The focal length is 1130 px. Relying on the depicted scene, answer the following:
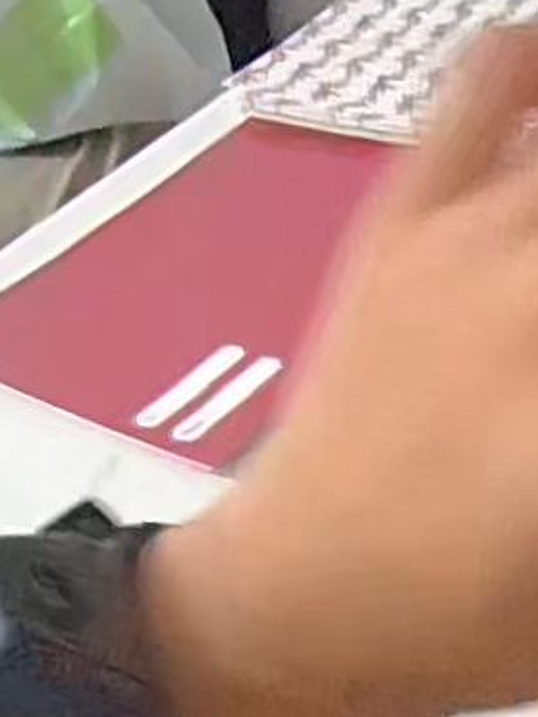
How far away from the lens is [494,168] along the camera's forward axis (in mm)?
158

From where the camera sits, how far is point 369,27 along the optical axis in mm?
740

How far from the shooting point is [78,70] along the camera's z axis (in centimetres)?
91.7

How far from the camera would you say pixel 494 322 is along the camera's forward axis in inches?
5.64

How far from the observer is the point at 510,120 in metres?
0.16

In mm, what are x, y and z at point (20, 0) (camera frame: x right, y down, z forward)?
(-183, -260, 868)

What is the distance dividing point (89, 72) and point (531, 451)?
0.83 meters

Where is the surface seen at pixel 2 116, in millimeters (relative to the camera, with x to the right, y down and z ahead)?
(-212, -191, 932)

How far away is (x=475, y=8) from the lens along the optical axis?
0.74m

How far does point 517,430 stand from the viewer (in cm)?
14.0

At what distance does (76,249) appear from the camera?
0.58 meters

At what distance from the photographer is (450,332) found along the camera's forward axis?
0.15 meters

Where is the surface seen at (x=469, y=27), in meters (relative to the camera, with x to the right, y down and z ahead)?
(0.125, -0.203, 0.729)
